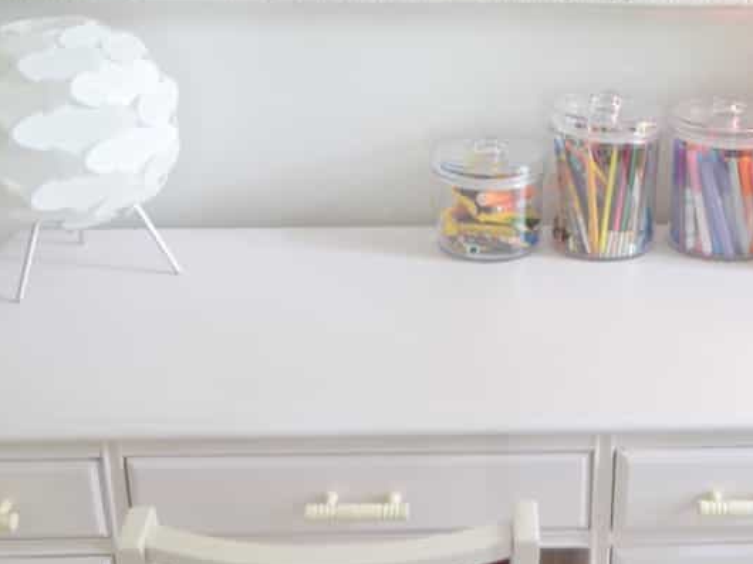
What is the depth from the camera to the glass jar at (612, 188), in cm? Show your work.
Edges: (605, 96), (605, 262)
Physical size across the line of sight ≈ 24.1 cm
Apparent size = 262 − 96 = 166 px
Focal length ≈ 1140 px
Distance = focal length × physical size / apparent size = 1140 × 24.1 / 166 = 165.5 cm
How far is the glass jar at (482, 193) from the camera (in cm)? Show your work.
Edges: (487, 139), (487, 261)
Physical size across the line of sight ≈ 17.8 cm
Apparent size = 261 − 139 = 122 px
Distance = focal length × physical size / apparent size = 1140 × 17.8 / 122 = 166.3 cm
